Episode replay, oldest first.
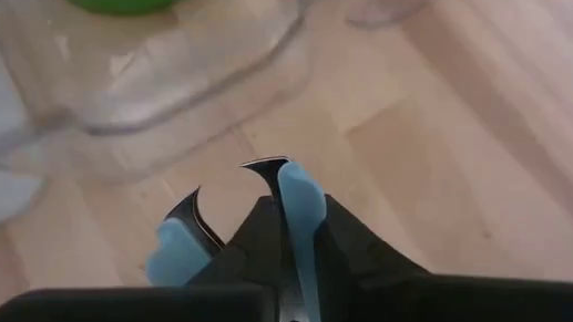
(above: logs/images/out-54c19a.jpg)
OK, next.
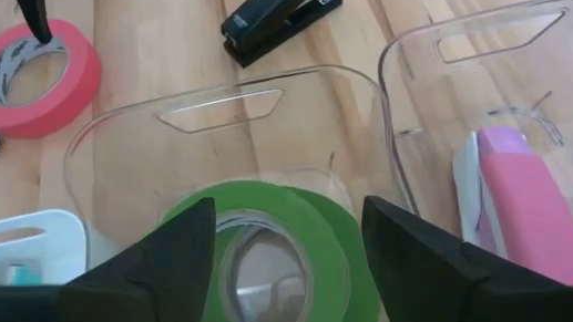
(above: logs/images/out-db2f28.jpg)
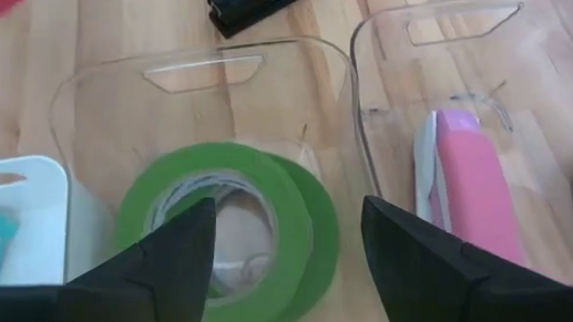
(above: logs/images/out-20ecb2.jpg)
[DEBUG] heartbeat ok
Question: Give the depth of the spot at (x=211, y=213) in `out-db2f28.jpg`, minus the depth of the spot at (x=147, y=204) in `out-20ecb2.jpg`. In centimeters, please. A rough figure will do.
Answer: -12 cm

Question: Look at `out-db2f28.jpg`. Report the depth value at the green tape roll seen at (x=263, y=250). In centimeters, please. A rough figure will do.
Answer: 26 cm

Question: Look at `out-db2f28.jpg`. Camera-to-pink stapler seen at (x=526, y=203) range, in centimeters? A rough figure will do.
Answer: 21 cm

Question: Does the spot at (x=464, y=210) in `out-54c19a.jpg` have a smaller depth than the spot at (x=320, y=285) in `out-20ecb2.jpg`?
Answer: Yes

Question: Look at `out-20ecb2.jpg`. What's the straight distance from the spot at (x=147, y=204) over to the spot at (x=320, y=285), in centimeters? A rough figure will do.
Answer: 13 cm

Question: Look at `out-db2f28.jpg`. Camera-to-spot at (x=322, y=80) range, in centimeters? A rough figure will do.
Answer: 32 cm

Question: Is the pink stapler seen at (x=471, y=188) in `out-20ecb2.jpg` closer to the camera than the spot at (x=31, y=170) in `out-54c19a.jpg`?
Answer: No

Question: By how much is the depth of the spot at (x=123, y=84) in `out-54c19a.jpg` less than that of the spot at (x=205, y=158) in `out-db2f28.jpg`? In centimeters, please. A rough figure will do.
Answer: 9 cm

